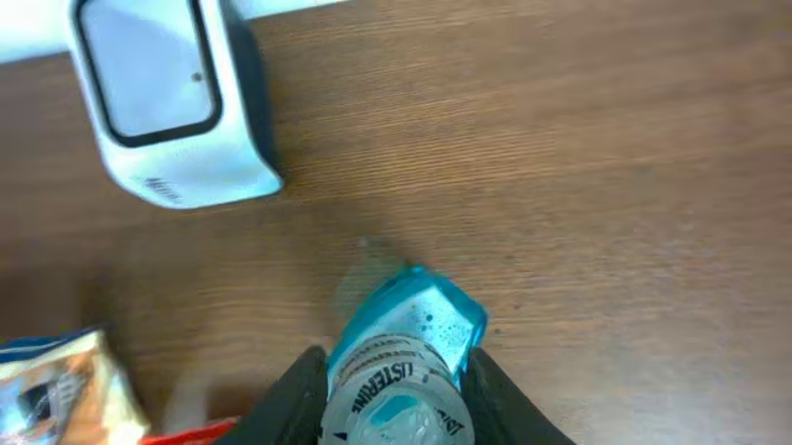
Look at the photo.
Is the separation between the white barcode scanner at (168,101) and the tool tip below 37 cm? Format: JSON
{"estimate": true}
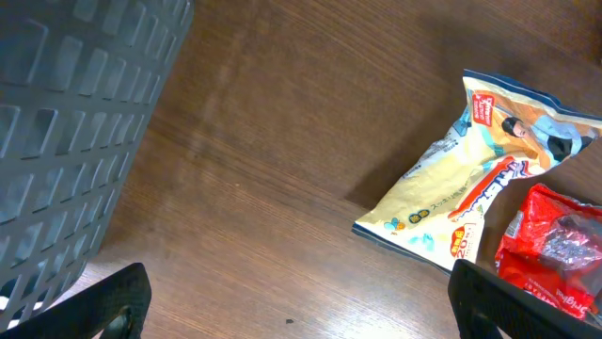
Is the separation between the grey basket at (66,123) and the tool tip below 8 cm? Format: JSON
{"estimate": false}
